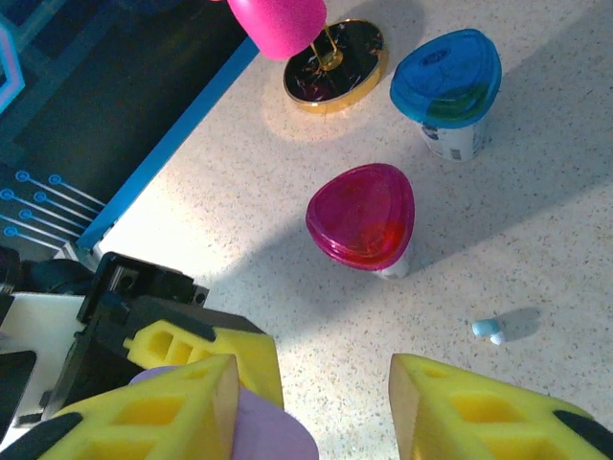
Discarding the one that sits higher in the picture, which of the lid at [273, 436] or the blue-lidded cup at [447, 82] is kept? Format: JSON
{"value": "the lid"}
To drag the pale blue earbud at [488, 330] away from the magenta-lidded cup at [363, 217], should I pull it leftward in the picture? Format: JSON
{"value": "no"}
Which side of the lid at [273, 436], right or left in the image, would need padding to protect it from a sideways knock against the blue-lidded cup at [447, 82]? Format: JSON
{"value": "right"}
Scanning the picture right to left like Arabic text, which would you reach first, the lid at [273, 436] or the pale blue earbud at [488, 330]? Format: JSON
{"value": "the pale blue earbud"}
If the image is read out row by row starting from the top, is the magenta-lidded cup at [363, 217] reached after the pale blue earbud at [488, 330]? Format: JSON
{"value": "no"}
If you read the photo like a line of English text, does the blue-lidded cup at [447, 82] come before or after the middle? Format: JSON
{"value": "after"}
